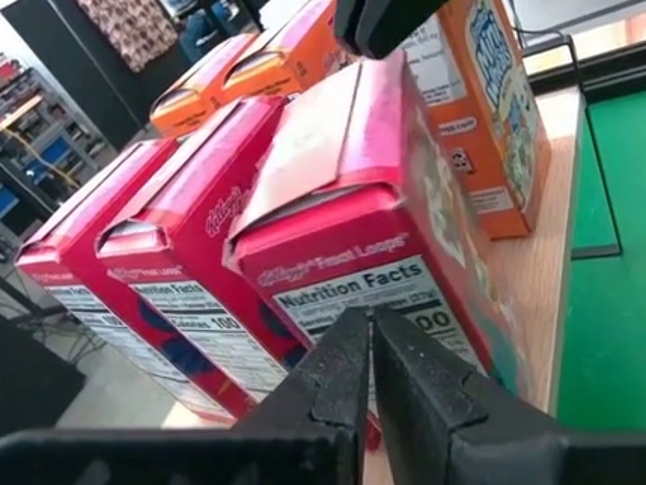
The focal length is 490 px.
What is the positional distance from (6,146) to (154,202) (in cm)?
319.7

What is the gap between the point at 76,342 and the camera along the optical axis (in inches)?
105.27

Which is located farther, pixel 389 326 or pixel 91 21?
pixel 91 21

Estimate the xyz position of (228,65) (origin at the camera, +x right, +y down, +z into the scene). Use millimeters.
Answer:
(-51, -95, 260)

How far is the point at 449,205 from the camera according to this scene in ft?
0.410

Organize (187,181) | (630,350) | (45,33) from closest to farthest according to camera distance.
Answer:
1. (187,181)
2. (630,350)
3. (45,33)

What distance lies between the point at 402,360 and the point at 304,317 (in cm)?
4.3

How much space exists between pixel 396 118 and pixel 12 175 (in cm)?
316.3

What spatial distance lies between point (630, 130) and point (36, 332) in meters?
3.199

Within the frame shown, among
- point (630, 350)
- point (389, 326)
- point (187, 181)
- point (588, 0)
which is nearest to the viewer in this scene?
point (389, 326)

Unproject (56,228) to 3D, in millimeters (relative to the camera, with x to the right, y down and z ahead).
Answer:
(-101, -5, 184)

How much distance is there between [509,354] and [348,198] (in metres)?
0.080

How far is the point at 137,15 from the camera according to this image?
494.6 cm

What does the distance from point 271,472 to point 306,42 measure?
21.5cm

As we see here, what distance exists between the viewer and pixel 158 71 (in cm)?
520.6

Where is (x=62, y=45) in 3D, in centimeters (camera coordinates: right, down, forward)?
(-246.8, -186.0, 458.4)

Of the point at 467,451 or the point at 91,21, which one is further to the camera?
the point at 91,21

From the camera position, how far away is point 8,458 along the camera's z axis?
35 mm

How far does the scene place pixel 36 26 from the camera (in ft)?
14.519

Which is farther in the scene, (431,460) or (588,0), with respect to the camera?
(588,0)

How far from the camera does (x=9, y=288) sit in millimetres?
2886

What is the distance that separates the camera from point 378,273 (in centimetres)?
10.3

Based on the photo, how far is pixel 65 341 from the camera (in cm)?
275.2
